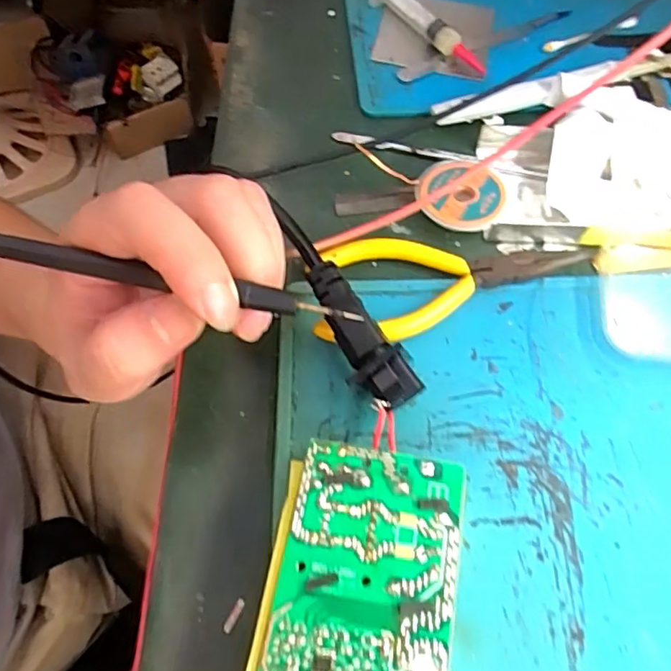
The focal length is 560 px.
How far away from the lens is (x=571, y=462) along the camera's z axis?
0.221m

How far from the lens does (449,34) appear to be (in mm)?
299

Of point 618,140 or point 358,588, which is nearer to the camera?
point 358,588

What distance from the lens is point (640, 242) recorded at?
255 mm

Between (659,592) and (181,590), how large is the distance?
171 mm

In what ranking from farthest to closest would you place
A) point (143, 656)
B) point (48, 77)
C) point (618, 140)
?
point (48, 77)
point (618, 140)
point (143, 656)

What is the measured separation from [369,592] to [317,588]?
0.017m

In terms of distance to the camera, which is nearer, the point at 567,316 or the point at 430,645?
the point at 430,645

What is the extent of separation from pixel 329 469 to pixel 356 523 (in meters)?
0.020

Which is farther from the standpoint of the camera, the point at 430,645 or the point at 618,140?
the point at 618,140

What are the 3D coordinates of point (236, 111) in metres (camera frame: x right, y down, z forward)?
(-0.053, -0.121, 0.301)

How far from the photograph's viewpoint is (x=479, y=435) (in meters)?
0.227

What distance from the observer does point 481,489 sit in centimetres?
21.9

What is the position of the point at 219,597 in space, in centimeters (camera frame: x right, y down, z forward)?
(-3.9, 9.0, 21.0)

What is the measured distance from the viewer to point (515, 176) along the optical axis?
280 millimetres

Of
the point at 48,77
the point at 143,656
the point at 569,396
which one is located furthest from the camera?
the point at 48,77

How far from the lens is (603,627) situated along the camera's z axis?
7.85 inches

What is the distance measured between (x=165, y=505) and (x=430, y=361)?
0.116m

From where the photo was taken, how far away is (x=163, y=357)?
18.7 centimetres

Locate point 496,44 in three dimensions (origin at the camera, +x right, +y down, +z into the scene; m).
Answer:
(0.096, -0.173, 0.312)

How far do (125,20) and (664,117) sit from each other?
1.373 meters

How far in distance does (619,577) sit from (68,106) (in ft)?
4.217

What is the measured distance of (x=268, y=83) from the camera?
308 mm
